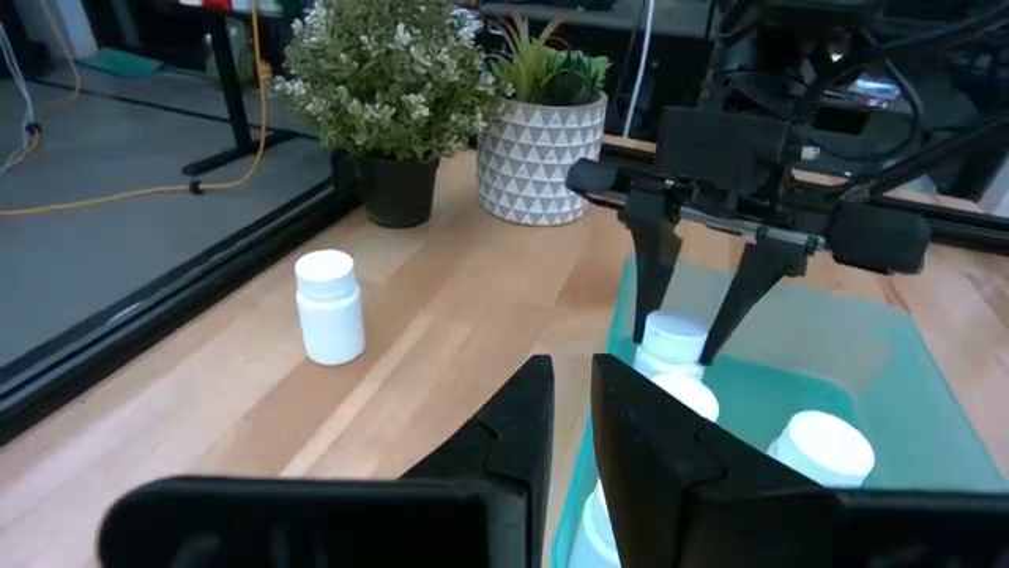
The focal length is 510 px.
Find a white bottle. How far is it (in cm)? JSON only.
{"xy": [331, 314], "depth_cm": 33.2}
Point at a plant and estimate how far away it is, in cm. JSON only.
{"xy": [390, 84], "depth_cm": 41.0}
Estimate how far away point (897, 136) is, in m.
0.91
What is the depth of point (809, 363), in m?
0.37
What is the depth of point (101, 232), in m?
2.17
